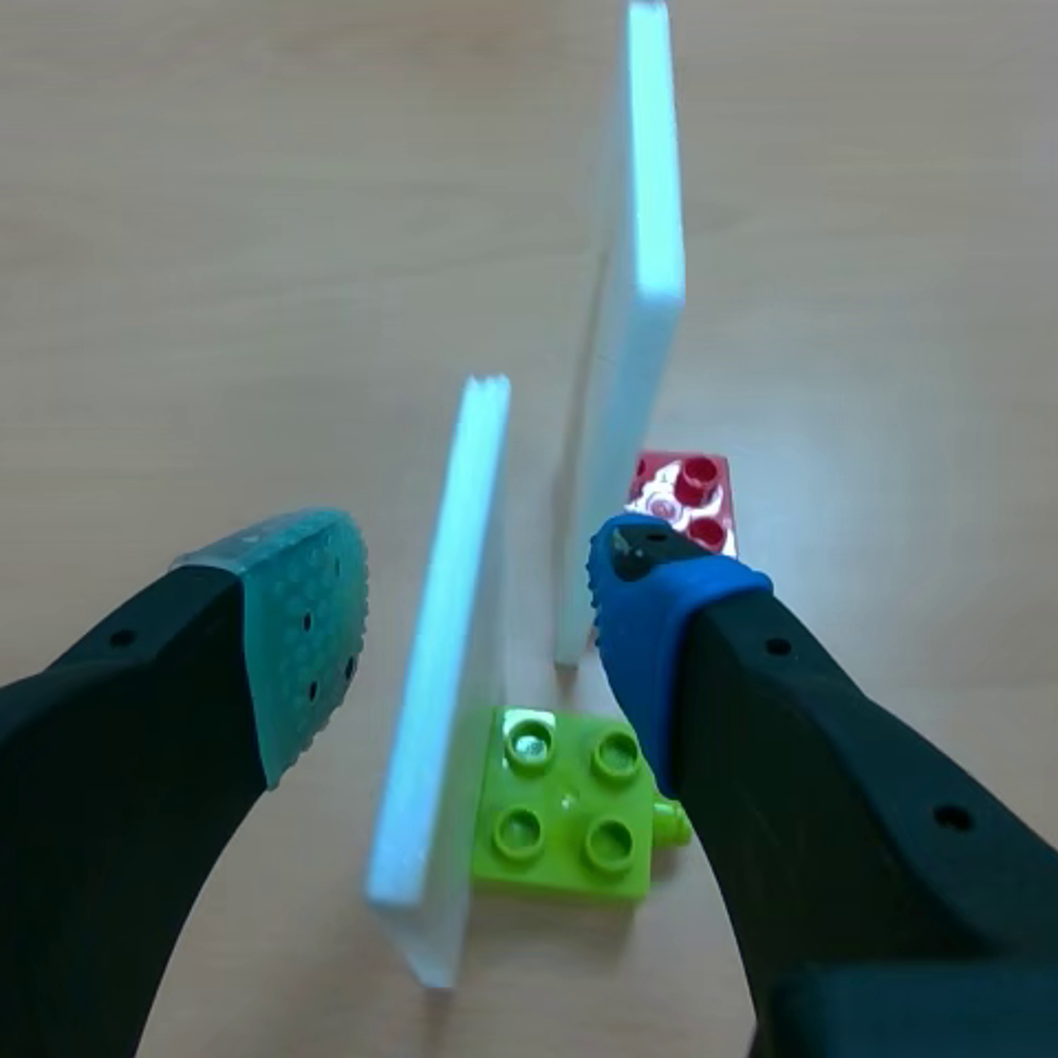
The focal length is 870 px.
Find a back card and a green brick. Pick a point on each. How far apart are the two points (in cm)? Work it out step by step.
Back card: at (633, 265), depth ≈ 9.9 cm
Green brick: at (578, 810), depth ≈ 15.8 cm
Offset in the image plane ≈ 8.2 cm
Depth offset = 15.8 - 9.9 = 5.9 cm
Total distance = sqrt(offset in the image plane^2 + depth offset^2) = sqrt(8.2^2 + 5.9^2) = 10.1 cm
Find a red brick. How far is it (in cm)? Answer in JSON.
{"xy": [682, 497], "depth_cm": 19.3}
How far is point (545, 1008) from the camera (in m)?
0.166
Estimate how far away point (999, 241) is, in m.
0.278
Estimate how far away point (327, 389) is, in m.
0.239
